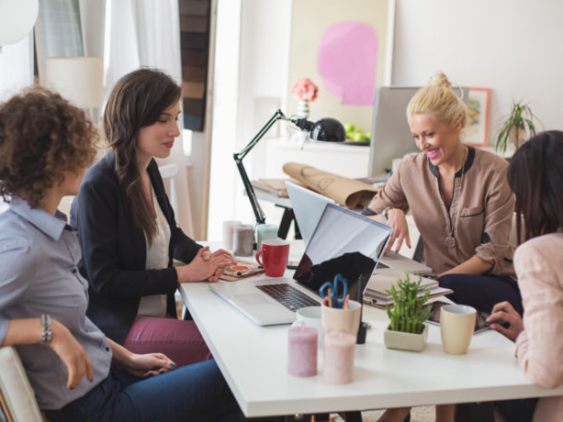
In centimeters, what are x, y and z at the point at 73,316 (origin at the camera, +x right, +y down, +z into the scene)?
(-43, 22, 138)

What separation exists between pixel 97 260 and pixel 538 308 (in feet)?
3.76

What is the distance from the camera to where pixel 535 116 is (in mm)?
5222

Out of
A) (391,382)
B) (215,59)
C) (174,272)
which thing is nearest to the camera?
(391,382)

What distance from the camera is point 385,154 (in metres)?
3.19

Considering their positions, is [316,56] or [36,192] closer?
[36,192]

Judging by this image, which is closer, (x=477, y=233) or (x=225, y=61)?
(x=477, y=233)

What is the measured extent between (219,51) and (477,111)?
6.87ft

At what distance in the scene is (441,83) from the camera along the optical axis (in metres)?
2.40

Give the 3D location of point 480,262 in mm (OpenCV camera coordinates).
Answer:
(662, 172, 2215)

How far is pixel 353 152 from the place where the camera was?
4.94 m

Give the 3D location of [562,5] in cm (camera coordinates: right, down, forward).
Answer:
(216, -158, 512)

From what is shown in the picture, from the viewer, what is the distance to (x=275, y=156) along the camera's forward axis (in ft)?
16.7

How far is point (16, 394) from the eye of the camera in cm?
123

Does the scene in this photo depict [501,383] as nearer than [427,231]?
Yes

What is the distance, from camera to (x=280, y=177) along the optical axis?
5.09 m

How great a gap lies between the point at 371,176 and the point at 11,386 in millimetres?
2231

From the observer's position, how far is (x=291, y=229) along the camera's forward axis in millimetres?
5047

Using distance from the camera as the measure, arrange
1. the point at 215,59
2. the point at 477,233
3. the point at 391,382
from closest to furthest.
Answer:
1. the point at 391,382
2. the point at 477,233
3. the point at 215,59

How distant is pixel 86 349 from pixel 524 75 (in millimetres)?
4617

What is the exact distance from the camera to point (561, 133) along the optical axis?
55.3 inches

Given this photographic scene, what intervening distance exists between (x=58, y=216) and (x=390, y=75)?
3725mm

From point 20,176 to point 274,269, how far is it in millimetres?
857
